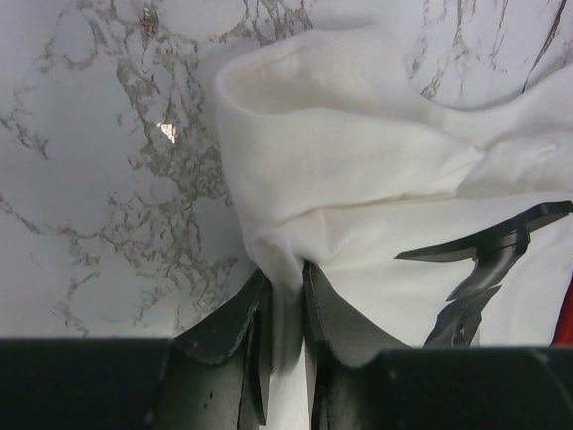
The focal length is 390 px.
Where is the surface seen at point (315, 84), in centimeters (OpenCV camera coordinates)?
(1.0, -4.3, 12.8)

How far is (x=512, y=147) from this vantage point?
193 millimetres

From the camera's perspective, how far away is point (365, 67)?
5.27 inches

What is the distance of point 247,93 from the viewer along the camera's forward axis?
0.388 ft

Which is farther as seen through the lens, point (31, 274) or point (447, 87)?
point (447, 87)

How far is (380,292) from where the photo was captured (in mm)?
163

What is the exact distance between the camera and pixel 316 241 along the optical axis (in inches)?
5.35

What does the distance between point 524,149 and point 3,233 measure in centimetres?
22.1

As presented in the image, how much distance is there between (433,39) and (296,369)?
0.138 metres

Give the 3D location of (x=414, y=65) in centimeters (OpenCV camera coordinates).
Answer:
(5.0, -5.8, 15.0)

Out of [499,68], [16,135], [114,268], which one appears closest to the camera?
[16,135]

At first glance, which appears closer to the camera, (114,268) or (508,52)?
(114,268)

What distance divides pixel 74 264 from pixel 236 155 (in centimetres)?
5.7

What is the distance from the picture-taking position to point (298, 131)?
127mm

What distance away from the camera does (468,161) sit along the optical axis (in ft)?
0.538

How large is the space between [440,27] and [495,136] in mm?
69

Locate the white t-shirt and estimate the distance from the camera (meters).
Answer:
[365,172], 0.142 meters

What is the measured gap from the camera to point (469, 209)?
0.543 ft
